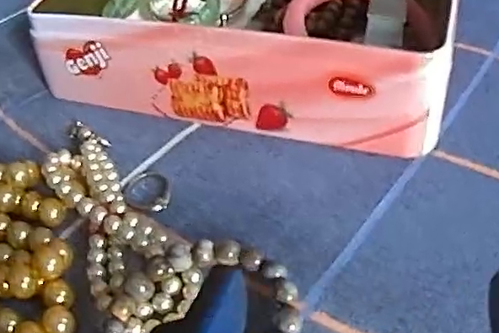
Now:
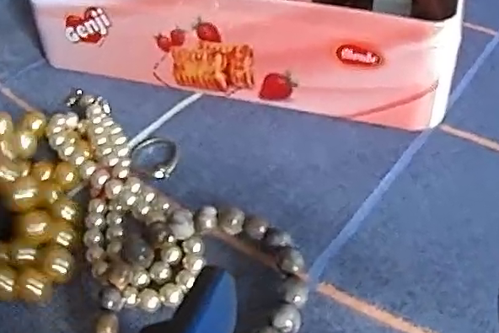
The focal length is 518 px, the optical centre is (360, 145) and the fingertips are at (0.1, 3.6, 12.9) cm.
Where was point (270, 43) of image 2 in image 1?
[263, 76]
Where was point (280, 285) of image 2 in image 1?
[275, 315]
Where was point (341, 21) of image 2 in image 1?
[332, 54]
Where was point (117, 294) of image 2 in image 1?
[120, 326]
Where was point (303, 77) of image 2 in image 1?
[296, 108]
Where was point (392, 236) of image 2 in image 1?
[385, 264]
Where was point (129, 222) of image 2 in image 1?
[129, 255]
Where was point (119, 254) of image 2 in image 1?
[121, 287]
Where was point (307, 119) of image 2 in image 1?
[302, 148]
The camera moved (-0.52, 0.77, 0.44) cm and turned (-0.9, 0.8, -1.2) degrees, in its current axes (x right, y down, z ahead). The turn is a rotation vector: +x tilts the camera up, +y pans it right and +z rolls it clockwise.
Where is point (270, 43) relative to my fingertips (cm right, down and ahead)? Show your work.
In image 1: (263, 76)
Lens distortion: too large to triangulate
Depth by eye ≈ 18.7 cm
Right of the camera = (x - centre x) · depth / focal length = (270 - 360) · 18.7 / 518 = -3.2 cm
Down from the camera = (y - centre y) · depth / focal length = (43 - 145) · 18.7 / 518 = -3.7 cm
From the fingertips = (right, down, depth) - fingertips = (-3.2, -3.7, 18.7) - (0.1, 3.6, 12.9) = (-3.3, -7.3, 5.8) cm
Would the fingertips close on that exact spot? no
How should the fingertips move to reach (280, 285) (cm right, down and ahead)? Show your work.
In image 1: (275, 315)
Lens distortion: too large to triangulate
Depth by eye ≈ 14.2 cm
Right of the camera ≈ -2.3 cm
Down from the camera ≈ 4.0 cm
From the fingertips = (right, down, depth) - fingertips = (-2.3, 4.0, 14.2) - (0.1, 3.6, 12.9) = (-2.4, 0.4, 1.3) cm
Would the fingertips close on that exact spot? maybe
